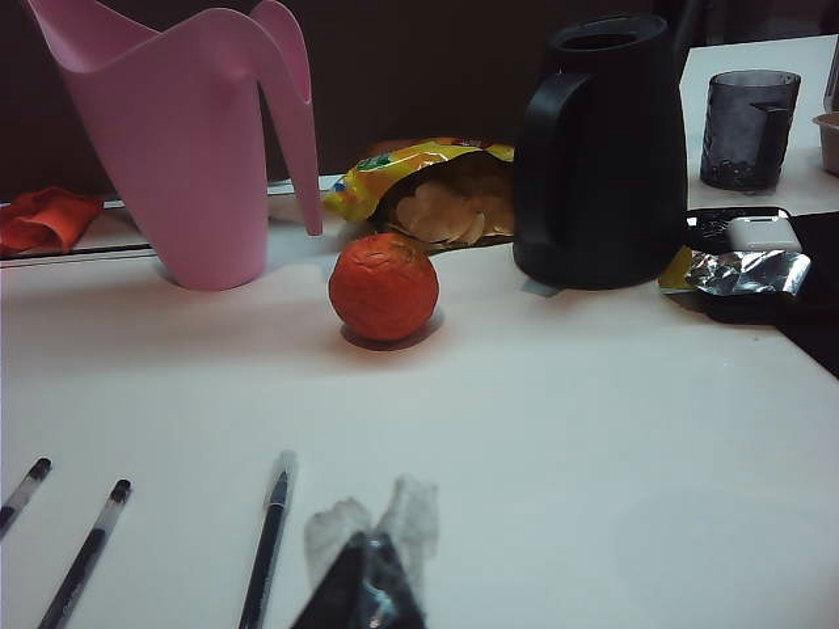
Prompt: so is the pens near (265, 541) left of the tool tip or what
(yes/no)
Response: Yes

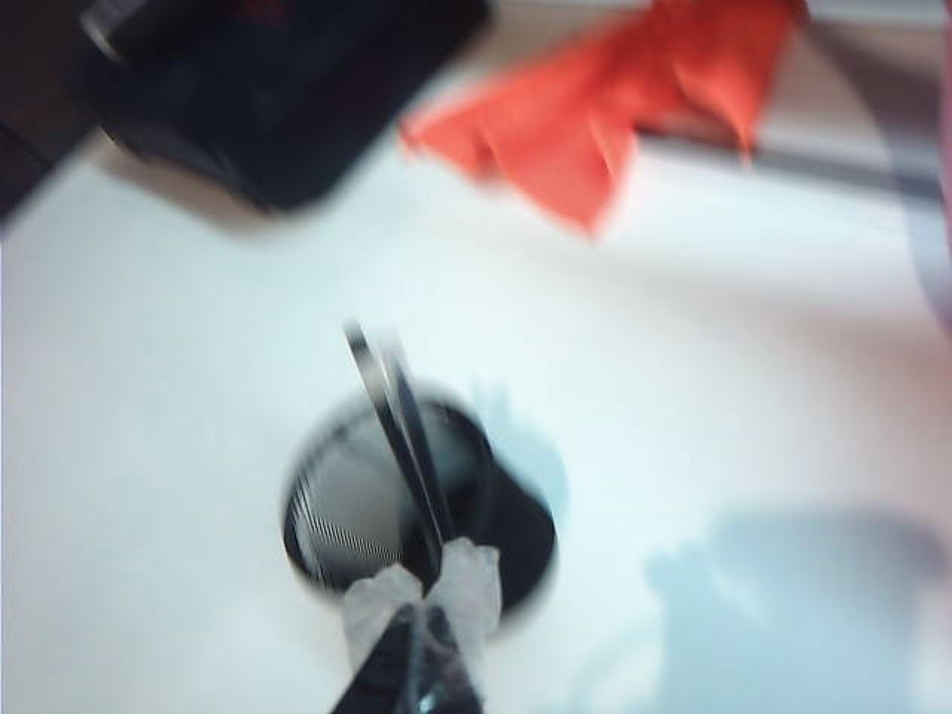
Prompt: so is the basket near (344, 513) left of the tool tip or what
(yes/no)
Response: Yes

